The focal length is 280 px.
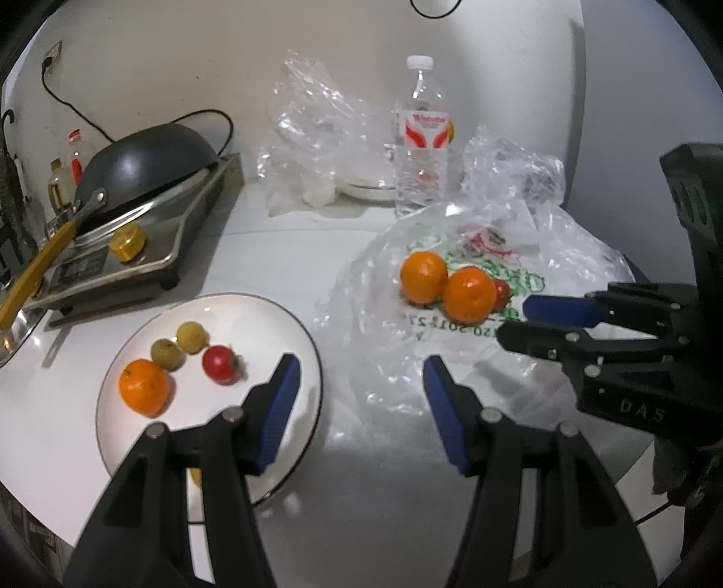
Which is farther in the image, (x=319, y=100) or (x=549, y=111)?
(x=549, y=111)

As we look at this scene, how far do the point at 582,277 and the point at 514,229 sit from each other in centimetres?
9.2

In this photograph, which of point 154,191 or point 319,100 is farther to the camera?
point 154,191

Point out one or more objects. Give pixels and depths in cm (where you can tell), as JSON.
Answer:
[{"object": "clear printed plastic bag", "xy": [452, 362]}, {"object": "white table", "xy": [280, 253], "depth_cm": 31.9}, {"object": "cooktop", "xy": [181, 244]}, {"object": "dark wok", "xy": [148, 156], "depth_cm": 28.5}, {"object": "water bottle", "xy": [420, 136]}, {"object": "white plate", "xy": [276, 313], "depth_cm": 19.7}]

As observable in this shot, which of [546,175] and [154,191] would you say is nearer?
[546,175]

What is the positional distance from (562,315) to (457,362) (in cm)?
8.5

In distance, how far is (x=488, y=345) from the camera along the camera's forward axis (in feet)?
0.667

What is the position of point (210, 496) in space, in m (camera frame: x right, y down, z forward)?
(-0.034, 0.047, 0.044)

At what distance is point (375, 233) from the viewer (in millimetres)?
350

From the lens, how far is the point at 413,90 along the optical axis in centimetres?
25.4

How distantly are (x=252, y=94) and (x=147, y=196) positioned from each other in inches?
13.62

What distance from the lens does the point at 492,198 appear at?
0.266 m

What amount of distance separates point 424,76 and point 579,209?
1.773ft

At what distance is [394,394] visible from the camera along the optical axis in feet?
0.524

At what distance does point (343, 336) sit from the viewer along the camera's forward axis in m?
0.208

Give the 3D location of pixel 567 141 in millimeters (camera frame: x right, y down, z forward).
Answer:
(693, -500, 622)

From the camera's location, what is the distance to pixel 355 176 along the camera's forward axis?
0.375 meters

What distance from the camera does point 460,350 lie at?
0.662 feet
